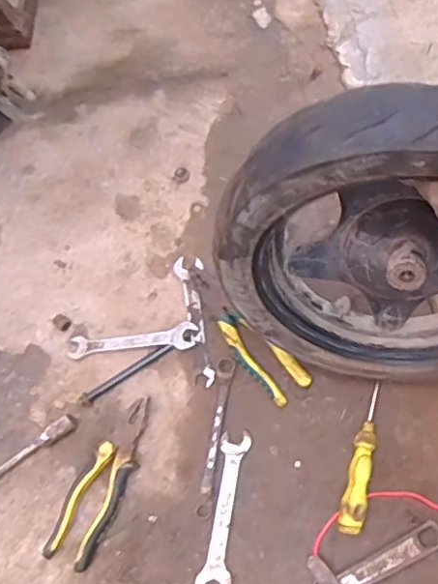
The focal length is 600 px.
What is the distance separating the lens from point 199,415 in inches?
27.63

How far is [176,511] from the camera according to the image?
2.217ft

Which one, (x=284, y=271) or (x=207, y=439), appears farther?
(x=207, y=439)

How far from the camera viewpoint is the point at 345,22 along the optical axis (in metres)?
0.793

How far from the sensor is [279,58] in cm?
81.5

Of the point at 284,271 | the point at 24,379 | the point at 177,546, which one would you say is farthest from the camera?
the point at 24,379

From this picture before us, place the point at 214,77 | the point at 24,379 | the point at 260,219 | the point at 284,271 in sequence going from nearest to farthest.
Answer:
the point at 260,219, the point at 284,271, the point at 24,379, the point at 214,77

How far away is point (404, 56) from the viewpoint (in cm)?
74.1

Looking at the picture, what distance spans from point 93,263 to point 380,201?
0.402m

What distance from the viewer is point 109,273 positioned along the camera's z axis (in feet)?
2.552

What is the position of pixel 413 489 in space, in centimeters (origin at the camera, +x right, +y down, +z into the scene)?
(21.5, 22.0, 62.1)

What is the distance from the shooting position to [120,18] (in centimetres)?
88.8

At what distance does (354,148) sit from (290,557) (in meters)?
0.462

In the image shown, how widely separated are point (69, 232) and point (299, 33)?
1.312 ft

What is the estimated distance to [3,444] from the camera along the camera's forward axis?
0.734 m

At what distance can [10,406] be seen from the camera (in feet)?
2.449

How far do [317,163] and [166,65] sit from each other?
0.510 meters

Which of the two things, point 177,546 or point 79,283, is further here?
point 79,283

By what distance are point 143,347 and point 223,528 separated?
227mm

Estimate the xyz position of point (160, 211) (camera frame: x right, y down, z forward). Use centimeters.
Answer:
(-6.7, -9.9, 79.0)

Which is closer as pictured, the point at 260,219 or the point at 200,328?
the point at 260,219

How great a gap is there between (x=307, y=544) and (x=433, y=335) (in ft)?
0.890

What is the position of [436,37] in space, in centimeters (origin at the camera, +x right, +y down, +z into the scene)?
(27.2, -31.6, 72.7)
